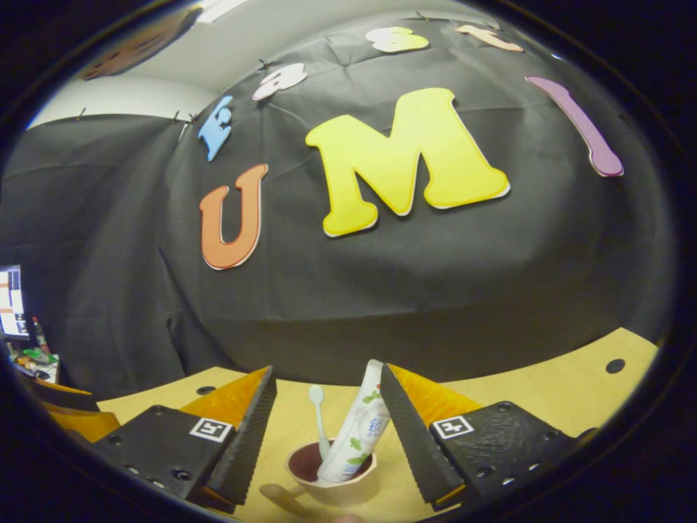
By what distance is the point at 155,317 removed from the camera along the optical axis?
2.210 feet

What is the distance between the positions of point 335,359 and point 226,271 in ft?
1.23

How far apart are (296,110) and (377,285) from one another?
558 millimetres

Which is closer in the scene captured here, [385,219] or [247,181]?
[385,219]

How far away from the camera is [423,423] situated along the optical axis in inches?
2.62

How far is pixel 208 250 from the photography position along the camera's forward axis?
0.59 meters

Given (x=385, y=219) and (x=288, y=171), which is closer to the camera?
(x=385, y=219)

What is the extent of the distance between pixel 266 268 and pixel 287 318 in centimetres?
12.9

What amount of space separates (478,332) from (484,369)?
84 millimetres

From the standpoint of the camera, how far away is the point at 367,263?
1.247 ft

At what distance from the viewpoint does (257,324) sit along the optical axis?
1.520 feet

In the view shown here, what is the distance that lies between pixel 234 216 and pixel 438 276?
51.9 centimetres

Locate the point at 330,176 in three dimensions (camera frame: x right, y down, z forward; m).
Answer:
(-0.033, -0.192, 0.435)

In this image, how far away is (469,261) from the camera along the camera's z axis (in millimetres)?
312

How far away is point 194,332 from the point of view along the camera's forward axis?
61.8cm

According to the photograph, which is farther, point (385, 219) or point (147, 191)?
point (147, 191)

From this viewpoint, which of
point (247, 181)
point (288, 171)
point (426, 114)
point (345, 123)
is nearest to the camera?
point (426, 114)

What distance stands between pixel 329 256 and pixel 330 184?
16.3 centimetres

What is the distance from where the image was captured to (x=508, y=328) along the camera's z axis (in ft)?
0.93

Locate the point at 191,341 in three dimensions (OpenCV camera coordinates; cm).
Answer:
(-54.5, 31.8, 62.9)

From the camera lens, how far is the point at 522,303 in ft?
0.90

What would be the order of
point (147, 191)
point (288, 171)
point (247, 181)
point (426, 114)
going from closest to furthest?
point (426, 114)
point (288, 171)
point (247, 181)
point (147, 191)

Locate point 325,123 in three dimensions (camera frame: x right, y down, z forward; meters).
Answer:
(-0.045, -0.365, 0.451)
